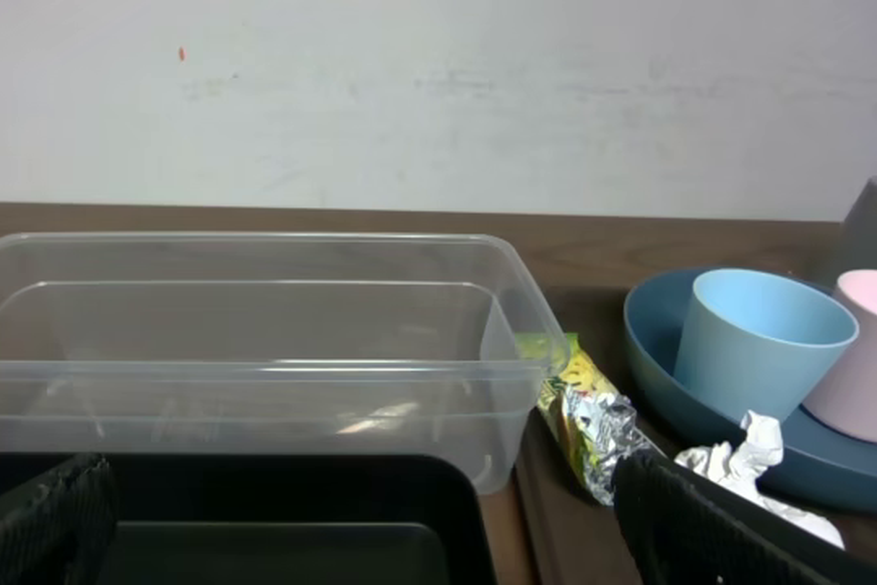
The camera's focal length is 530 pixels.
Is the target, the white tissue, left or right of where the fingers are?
Right
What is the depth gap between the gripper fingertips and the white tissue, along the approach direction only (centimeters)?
Around 10.7 centimetres
